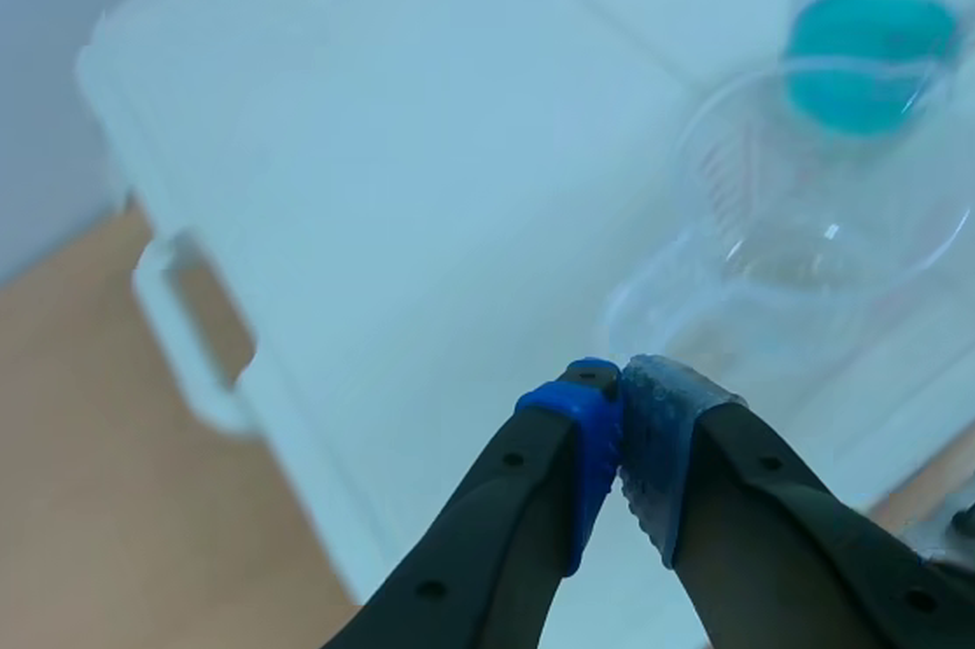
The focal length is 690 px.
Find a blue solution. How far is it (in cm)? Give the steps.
Position in the image: (869, 65)
Opposite edges: (790, 42), (936, 79)
Size in pixels = sqrt((936 - 790)^2 + (79 - 42)^2) = 151 px
Actual size: about 6.8 cm
Depth = focal length * actual size / size in pixels = 690 * 6.8 / 151 = 31.1 cm
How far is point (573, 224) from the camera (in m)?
0.34
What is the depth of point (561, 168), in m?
0.36
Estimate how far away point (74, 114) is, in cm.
62.8
